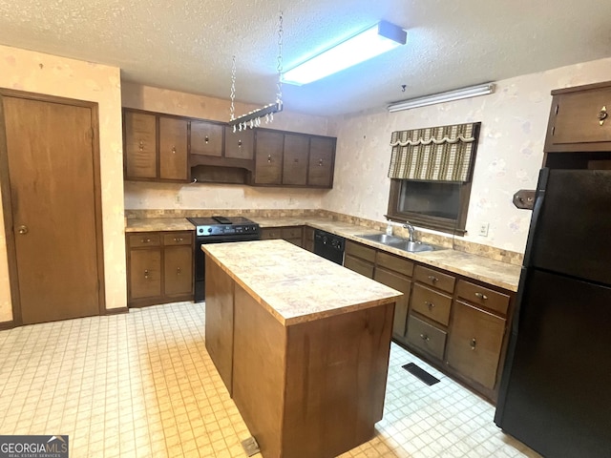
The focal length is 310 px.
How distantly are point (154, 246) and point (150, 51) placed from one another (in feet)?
6.18

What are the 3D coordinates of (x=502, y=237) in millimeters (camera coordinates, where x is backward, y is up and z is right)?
(-2666, -69, 1677)

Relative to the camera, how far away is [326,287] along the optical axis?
1736mm

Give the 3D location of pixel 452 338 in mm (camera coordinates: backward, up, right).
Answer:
(-2512, -876, 1175)

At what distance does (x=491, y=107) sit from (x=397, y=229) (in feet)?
4.98

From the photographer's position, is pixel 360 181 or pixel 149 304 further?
pixel 360 181

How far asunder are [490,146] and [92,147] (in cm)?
363

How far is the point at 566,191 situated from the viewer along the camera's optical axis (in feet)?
5.34

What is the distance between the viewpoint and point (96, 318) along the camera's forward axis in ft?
10.4

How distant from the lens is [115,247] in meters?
3.20

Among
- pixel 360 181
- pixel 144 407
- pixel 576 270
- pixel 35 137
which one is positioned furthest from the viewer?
pixel 360 181

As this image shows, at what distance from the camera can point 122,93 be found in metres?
3.44

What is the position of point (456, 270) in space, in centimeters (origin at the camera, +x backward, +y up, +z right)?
(-243, -32, 117)

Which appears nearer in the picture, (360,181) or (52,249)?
(52,249)

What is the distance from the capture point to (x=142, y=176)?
11.4 ft

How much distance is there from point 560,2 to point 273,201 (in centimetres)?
367

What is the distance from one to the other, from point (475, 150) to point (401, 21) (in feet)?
5.10

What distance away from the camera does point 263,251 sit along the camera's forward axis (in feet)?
8.01

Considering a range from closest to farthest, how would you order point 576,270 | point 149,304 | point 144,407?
1. point 576,270
2. point 144,407
3. point 149,304

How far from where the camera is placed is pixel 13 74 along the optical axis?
102 inches

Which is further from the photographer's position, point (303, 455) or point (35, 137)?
point (35, 137)

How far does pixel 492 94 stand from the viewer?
2.72m

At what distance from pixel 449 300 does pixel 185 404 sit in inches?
81.9
